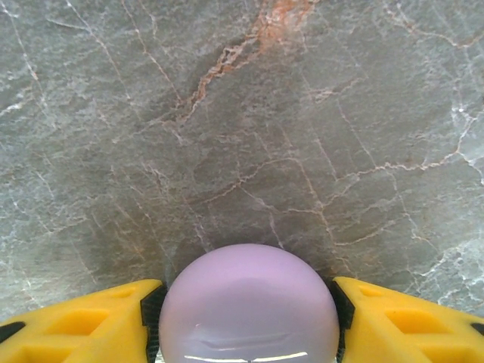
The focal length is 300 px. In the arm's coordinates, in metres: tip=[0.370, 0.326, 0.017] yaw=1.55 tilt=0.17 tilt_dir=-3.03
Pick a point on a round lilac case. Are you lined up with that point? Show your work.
Round lilac case: pixel (249, 299)
Spot straight below the gripper: (246, 290)
Gap right in the image ≈ 0.001 m
Gap up in the image ≈ 0.010 m, after correcting for the viewing angle (in raw pixels, the point is below the landing spot)
Image right, in the arm's axes = (cos(yaw), sin(yaw)) = (cos(1.55), sin(1.55)) = (0.021, 1.000)
Image up, in the arm's axes = (-sin(yaw), cos(yaw)) = (-1.000, 0.021)
Move = gap right × image right + gap up × image up = 0.001 × (0.021, 1.000) + 0.010 × (-1.000, 0.021) = (-0.010, 0.001) m
New position = tip + move = (0.370, 0.326) + (-0.010, 0.001) = (0.360, 0.327) m
Length of the move = √((-0.010)² + 0.001²) = 0.010 m
Lined up (within 0.02 m)? 0.010 < 0.02, so yes
